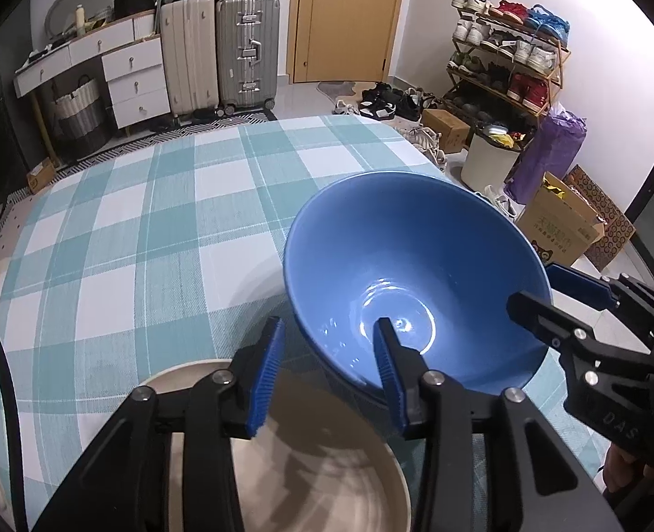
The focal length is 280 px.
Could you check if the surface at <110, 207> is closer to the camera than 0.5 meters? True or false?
true
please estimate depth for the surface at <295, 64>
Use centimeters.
200.0 centimeters
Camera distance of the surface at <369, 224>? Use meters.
0.227 meters
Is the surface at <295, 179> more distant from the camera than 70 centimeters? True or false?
false
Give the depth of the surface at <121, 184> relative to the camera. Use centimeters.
34.9 centimeters
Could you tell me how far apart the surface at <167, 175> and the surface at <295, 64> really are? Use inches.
92.1 inches
